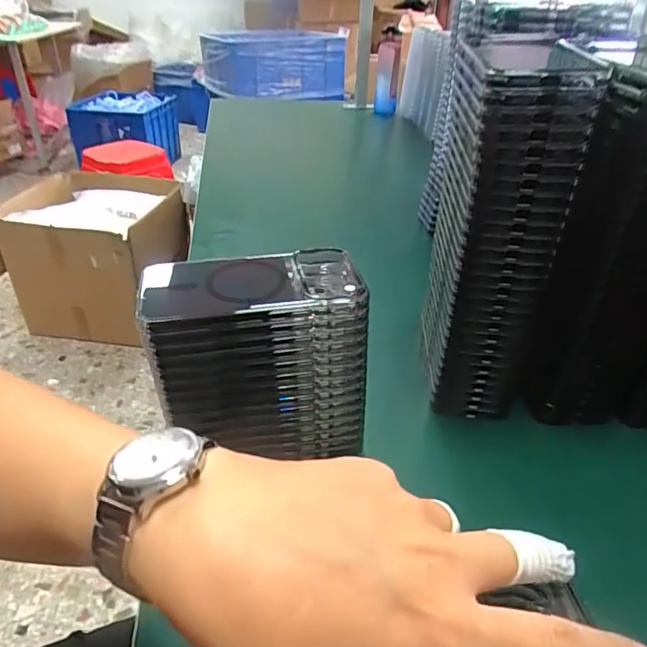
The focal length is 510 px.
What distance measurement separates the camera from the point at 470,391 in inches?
17.72

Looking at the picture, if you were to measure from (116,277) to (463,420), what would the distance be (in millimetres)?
1353

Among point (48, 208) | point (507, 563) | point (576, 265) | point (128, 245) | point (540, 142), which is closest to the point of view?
point (507, 563)

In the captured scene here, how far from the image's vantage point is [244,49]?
237.3 centimetres

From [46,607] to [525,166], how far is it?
122.0 centimetres

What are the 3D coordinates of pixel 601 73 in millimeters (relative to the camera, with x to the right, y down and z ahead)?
(167, -150, 308)

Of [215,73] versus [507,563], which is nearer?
[507,563]

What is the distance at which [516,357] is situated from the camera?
0.425m

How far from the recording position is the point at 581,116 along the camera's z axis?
31.7cm

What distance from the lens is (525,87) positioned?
307mm

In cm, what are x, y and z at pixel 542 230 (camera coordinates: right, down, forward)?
(15.5, -6.6, 36.3)

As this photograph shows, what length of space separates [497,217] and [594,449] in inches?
9.60

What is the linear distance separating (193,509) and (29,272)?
5.658ft

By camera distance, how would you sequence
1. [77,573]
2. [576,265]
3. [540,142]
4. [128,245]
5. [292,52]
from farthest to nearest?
[292,52], [128,245], [77,573], [576,265], [540,142]

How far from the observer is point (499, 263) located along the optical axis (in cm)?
37.8

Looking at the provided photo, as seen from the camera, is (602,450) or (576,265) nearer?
(576,265)

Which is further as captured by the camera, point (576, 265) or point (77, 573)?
point (77, 573)

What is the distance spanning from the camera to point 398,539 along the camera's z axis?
16.9 cm

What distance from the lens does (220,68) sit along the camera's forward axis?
7.689 ft

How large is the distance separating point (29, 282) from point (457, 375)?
1.599 metres

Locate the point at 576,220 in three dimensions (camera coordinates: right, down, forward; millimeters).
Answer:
(177, -72, 360)

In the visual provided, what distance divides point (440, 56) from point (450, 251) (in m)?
1.000

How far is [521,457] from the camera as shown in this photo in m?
0.470
